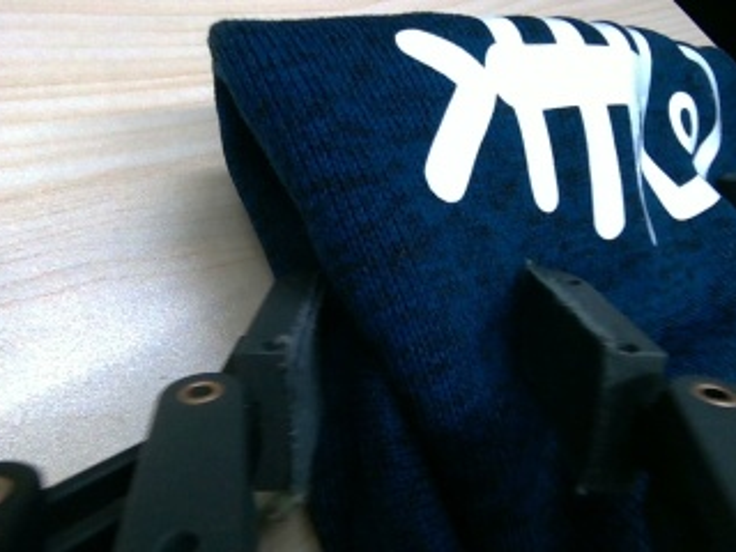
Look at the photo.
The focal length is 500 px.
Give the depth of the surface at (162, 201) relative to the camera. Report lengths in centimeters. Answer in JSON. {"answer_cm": 12.0}
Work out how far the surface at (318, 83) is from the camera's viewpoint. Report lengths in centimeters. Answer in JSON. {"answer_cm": 7.9}
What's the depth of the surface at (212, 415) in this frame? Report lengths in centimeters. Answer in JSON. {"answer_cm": 6.1}
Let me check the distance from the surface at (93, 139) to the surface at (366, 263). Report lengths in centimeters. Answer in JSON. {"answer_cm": 8.4}
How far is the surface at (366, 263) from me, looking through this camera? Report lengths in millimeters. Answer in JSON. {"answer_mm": 77}
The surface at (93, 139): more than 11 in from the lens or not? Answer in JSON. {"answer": false}
